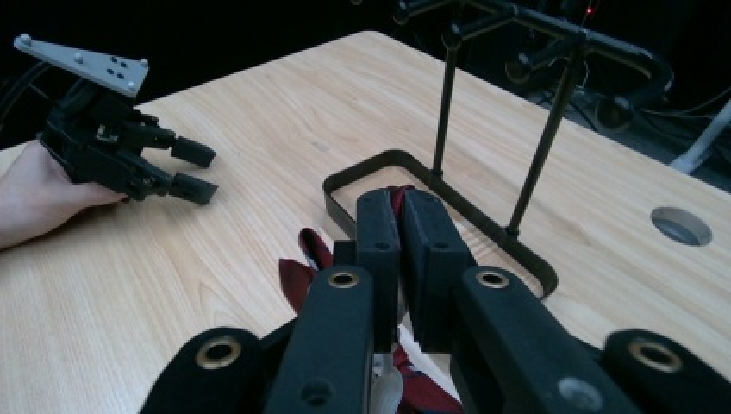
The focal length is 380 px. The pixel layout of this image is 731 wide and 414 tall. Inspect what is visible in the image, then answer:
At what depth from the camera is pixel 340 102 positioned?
504mm

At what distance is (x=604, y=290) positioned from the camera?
11.90 inches

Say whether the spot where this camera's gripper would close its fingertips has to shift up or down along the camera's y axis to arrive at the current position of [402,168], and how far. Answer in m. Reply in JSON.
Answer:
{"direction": "up", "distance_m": 0.047}

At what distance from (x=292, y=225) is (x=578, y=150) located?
1.098ft

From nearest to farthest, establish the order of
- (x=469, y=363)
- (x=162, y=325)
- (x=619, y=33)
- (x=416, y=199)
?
(x=469, y=363) < (x=416, y=199) < (x=162, y=325) < (x=619, y=33)

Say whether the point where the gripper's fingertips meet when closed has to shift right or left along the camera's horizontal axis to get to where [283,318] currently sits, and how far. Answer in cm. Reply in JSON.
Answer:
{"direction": "left", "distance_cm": 7.1}

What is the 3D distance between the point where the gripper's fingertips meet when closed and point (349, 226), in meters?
0.217

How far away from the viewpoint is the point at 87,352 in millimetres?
268

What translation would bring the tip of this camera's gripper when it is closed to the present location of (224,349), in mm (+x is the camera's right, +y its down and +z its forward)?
(-31, 16, -54)

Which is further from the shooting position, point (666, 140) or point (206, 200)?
point (666, 140)

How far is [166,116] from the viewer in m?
0.482

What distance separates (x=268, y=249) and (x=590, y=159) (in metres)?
0.363

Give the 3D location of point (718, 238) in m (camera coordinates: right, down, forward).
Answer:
(0.323, 0.029, 0.341)

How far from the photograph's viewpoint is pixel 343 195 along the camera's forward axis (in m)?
0.366

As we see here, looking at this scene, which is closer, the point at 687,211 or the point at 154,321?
the point at 154,321

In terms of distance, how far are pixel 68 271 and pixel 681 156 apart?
5.881ft

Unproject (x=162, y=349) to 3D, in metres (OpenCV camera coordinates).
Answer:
(-0.146, 0.103, 0.269)

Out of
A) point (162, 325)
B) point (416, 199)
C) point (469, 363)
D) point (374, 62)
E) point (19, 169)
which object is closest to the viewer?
point (469, 363)

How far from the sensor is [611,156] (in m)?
0.424

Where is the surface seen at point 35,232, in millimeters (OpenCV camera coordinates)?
(-282, 22, 318)

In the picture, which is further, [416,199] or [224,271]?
[224,271]

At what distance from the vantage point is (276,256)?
32.7 cm

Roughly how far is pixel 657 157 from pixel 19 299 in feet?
5.966

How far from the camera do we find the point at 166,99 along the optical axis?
511 mm

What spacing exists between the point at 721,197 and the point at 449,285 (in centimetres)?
46.0

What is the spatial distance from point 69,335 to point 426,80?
498mm

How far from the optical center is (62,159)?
29.5 centimetres
